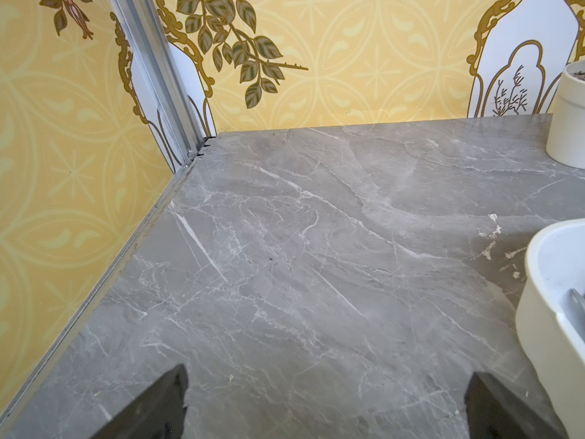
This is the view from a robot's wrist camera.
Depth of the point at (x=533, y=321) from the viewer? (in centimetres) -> 15.9 cm
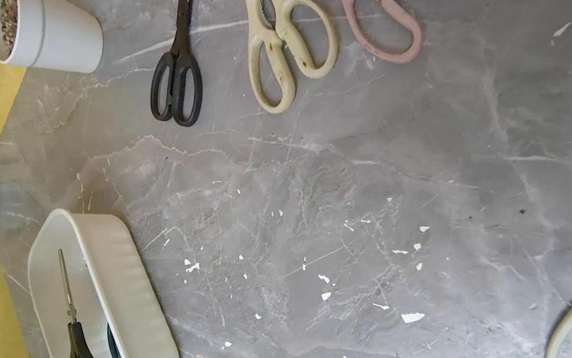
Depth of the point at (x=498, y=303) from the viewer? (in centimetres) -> 19.4 cm
